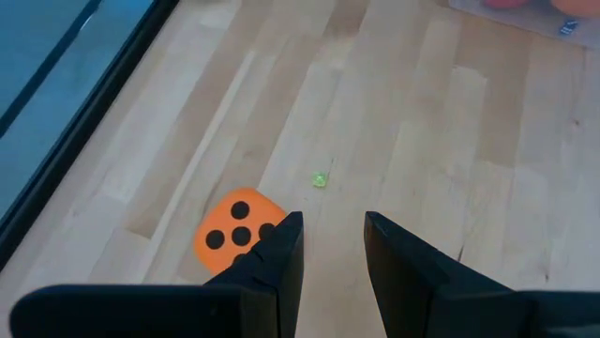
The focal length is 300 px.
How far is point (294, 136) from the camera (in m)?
0.39
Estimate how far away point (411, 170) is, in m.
0.36
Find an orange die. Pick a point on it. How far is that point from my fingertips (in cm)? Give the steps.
Where the fingertips would meet: at (330, 225), depth ≈ 11.0 cm
Orange die: at (245, 217), depth ≈ 27.7 cm
Forward = object depth - fingertip depth = 27.7 - 11.0 = 16.7 cm
Right of the fingertips ≈ -6.3 cm
Down from the fingertips ≈ 2.2 cm
Distance = √(forward² + right² + down²) = √(16.7² + (-6.3)² + 2.2²) = 18.0 cm
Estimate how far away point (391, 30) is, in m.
0.44
